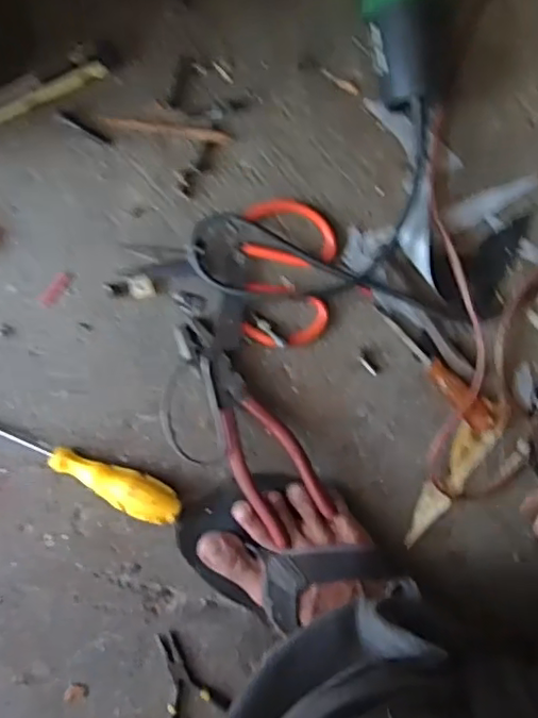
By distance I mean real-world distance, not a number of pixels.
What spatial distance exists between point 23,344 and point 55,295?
4.7cm

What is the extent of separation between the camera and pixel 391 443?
0.554 metres

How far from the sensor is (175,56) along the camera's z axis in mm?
528

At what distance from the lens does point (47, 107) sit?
525mm

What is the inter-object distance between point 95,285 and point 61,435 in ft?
0.412

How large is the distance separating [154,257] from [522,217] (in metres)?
0.311

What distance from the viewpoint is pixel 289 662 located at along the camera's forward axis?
396 mm

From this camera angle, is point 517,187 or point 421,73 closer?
point 421,73

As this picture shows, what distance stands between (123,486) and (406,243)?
30.0 cm

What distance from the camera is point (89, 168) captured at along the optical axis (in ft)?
1.735

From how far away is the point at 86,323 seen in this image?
1.752 ft

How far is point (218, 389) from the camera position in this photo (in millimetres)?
522

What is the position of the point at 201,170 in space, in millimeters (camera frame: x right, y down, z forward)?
(-54, -150, 534)

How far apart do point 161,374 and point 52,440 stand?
10.4 centimetres

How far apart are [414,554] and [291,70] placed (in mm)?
418

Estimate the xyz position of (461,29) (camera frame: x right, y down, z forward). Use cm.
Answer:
(15.7, -26.6, 53.7)

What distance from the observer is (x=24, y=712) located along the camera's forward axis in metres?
0.534

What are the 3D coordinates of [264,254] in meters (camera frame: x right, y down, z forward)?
(-0.004, -0.084, 0.536)

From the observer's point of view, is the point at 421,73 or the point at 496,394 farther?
the point at 496,394

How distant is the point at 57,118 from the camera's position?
20.69 inches
